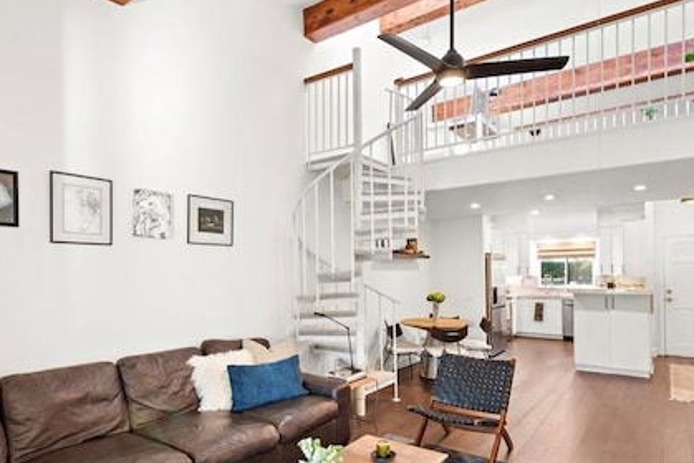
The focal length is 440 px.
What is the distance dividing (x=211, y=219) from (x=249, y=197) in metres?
0.50

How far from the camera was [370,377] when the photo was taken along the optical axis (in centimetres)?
425

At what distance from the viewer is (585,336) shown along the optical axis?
19.6 feet

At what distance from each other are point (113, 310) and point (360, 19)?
149 inches

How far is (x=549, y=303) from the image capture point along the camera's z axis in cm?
898

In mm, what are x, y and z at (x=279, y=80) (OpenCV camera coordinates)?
(-714, -1543, 4740)

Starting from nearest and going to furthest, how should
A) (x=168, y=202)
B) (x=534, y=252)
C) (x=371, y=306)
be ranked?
1. (x=168, y=202)
2. (x=371, y=306)
3. (x=534, y=252)

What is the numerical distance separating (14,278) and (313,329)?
2.46 metres

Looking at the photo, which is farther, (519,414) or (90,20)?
(519,414)

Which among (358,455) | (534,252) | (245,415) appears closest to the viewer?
(358,455)

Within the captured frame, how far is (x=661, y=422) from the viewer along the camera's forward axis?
3879 millimetres

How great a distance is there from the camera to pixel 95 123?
125 inches

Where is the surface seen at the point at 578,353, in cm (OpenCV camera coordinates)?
(320, 171, 599)

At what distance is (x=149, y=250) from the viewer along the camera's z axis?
339 centimetres

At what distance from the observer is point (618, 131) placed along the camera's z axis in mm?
3913

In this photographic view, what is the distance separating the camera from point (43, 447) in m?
2.30

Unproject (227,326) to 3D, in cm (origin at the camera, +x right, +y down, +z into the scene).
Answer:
(-108, 88, 388)

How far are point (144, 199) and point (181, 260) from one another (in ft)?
1.84

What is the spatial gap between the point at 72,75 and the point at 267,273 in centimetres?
221

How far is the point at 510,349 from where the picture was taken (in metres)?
7.79

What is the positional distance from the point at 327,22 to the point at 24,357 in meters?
4.24

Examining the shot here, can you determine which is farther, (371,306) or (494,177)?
(371,306)

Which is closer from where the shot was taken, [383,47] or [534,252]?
[383,47]
